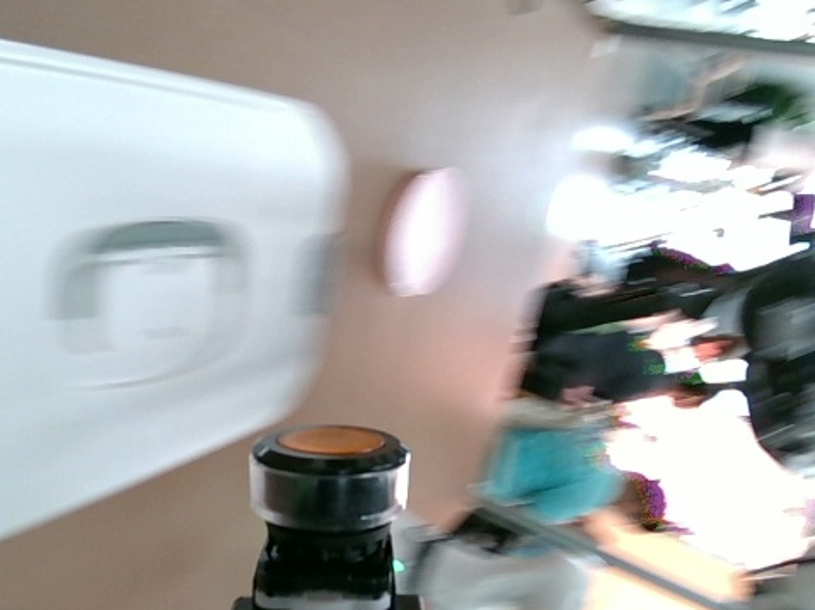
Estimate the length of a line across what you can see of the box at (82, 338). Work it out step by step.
Actual span: about 23.7 cm
Edge pixels: (82, 57), (82, 505)
Apparent span = 505 - 57 = 448 px
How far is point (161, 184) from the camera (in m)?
0.358
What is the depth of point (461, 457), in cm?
155.5
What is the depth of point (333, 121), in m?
0.713
